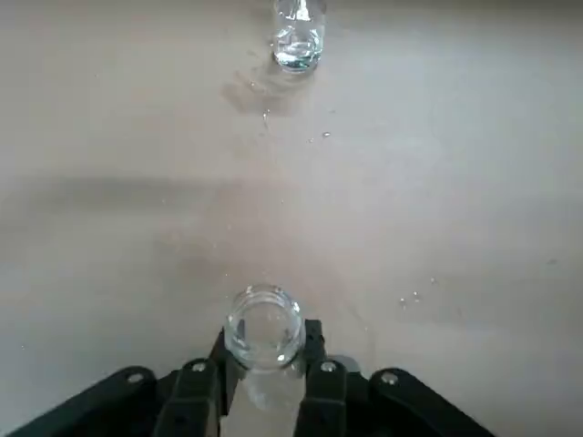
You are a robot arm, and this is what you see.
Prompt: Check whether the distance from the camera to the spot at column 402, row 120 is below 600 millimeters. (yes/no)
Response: Yes.

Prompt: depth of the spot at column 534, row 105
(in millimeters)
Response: It's 400 millimeters away.

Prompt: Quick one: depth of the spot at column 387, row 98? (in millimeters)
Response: Roughly 398 millimeters.

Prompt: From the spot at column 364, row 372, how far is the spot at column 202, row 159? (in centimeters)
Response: About 24.8 centimeters.

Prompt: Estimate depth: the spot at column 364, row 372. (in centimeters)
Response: I'd estimate 27.5 centimeters.

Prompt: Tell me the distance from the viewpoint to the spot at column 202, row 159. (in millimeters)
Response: The spot at column 202, row 159 sits about 357 millimeters away.

